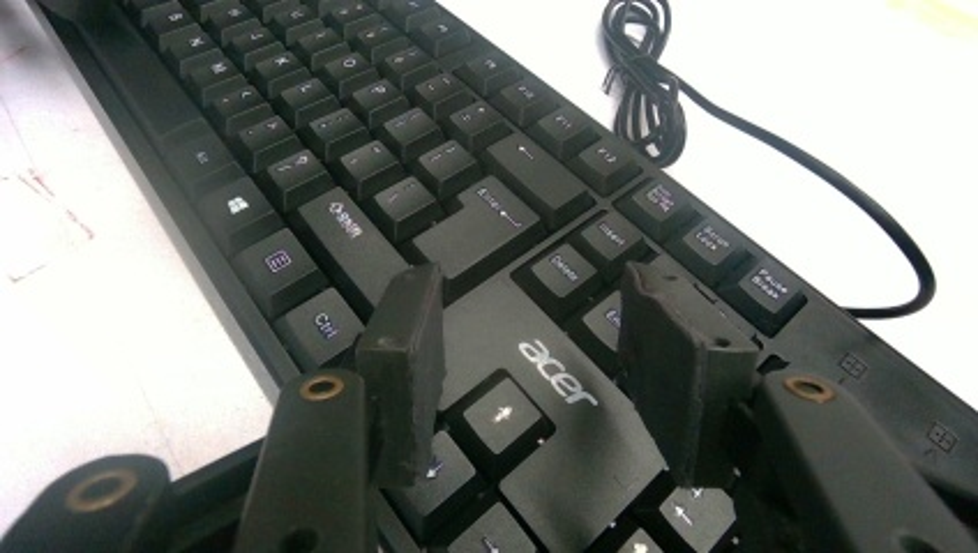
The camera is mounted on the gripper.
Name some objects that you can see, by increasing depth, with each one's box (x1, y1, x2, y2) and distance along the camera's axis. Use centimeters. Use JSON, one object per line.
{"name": "black computer keyboard", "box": [51, 0, 978, 551], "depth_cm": 15.1}
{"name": "black coiled cable", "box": [602, 0, 936, 318], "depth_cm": 19.4}

